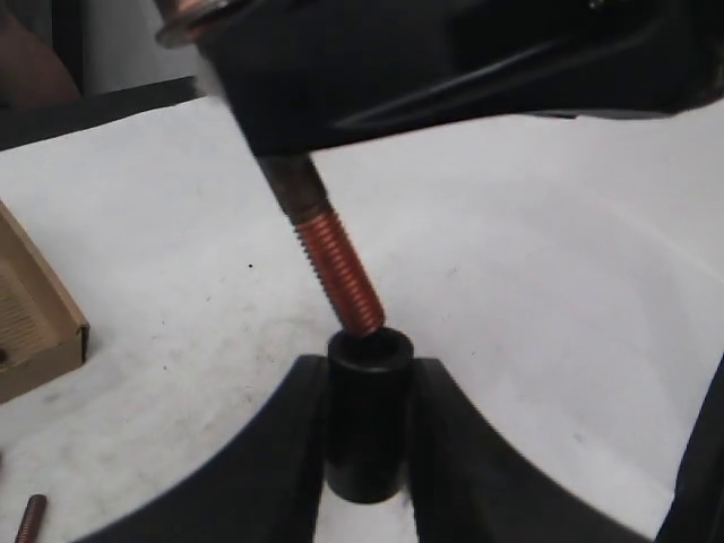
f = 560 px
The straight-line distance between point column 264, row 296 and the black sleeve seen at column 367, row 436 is 358 mm.
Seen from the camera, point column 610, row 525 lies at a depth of 64 mm.
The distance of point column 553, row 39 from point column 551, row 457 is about 408 mm.
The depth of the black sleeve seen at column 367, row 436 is 110 mm.
